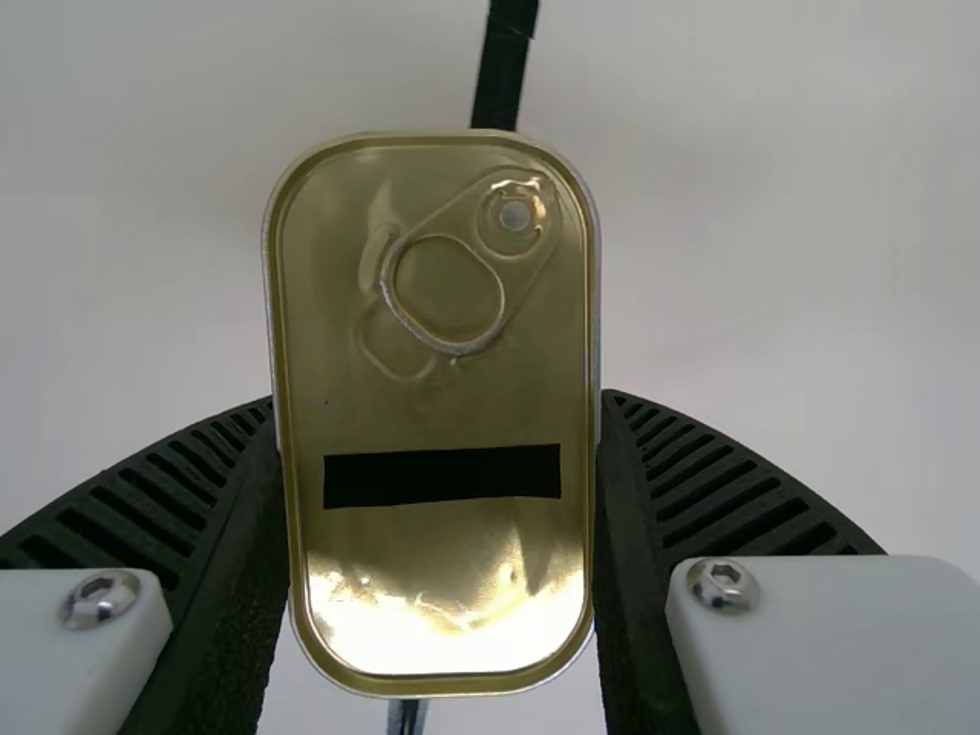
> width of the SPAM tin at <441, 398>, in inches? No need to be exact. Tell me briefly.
The real-world width of the SPAM tin at <441, 398> is close to 2 inches.
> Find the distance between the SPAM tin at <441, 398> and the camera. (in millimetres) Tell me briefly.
From the lens, the SPAM tin at <441, 398> is about 103 millimetres away.
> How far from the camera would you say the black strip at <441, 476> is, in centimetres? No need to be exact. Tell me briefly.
Seen from the camera, the black strip at <441, 476> lies at a depth of 10 centimetres.
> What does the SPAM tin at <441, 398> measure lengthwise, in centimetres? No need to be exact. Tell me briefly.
The span of the SPAM tin at <441, 398> along its longest direction is 10 centimetres.
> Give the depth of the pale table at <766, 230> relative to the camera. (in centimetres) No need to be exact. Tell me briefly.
The camera sees the pale table at <766, 230> at a depth of 25 centimetres.
